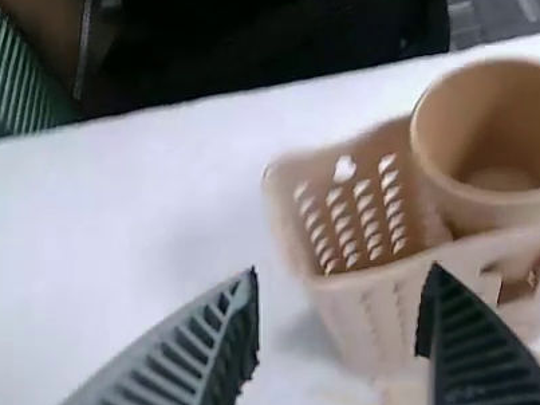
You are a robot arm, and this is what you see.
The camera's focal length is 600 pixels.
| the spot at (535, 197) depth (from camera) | 0.24 m. |
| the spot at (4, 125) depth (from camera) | 1.03 m. |
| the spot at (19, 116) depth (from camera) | 1.06 m. |
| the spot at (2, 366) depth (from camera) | 0.43 m. |
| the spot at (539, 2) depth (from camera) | 1.40 m. |
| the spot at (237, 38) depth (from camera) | 0.77 m. |
